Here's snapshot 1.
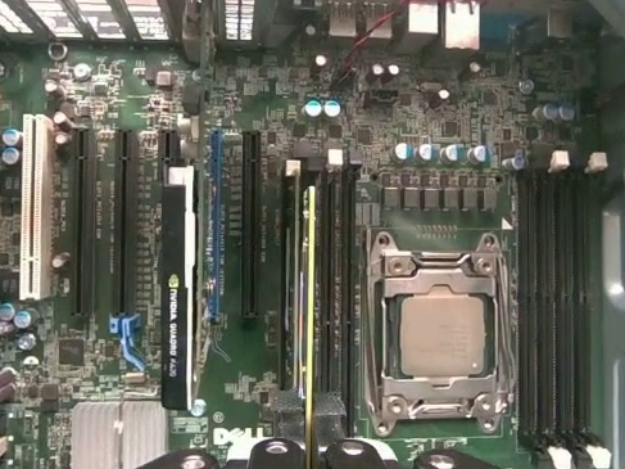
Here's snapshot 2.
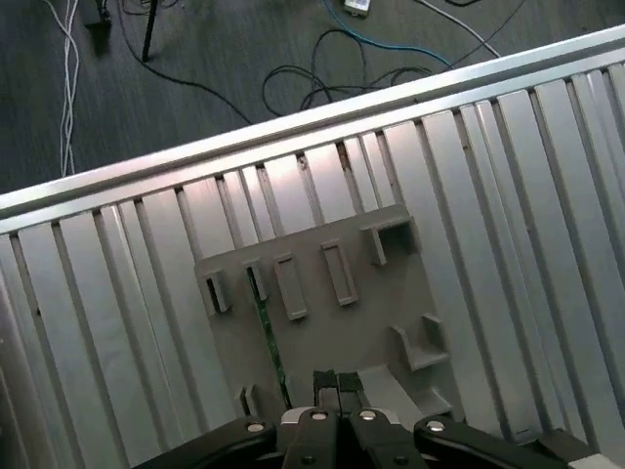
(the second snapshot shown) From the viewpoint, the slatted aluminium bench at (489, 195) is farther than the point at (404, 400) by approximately 9.8 cm.
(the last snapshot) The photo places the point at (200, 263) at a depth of 35.8 cm.
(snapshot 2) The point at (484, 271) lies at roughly 37.5 cm from the camera.
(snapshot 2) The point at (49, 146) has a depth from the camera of 118.0 cm.
